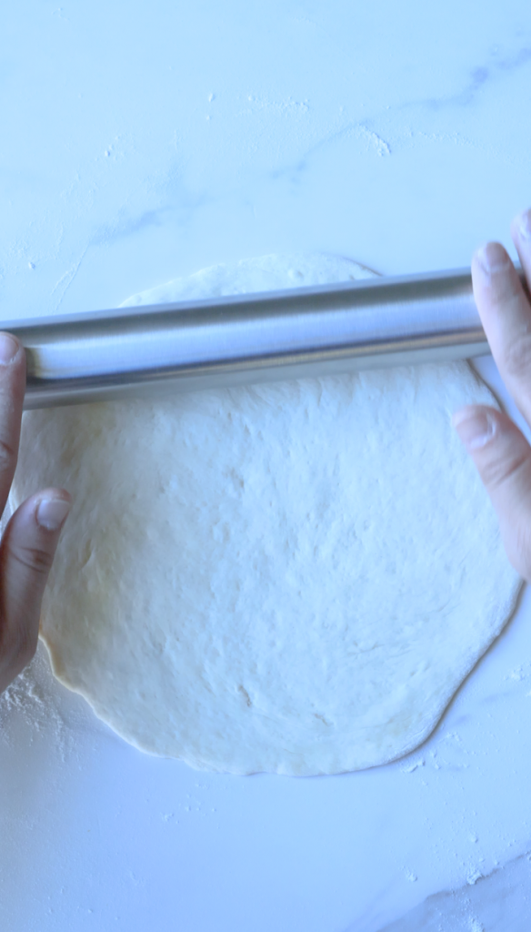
Based on this photo, what's the distance between the dough seen at x=270, y=557 and the stainless steel rolling pin seen at x=248, y=340?
approx. 0.129 metres

How wide should I open the fingers to get around the dough seen at x=270, y=557?
approx. 0.295 metres

I need the width of the stainless steel rolling pin seen at x=248, y=340.
approx. 0.048 metres

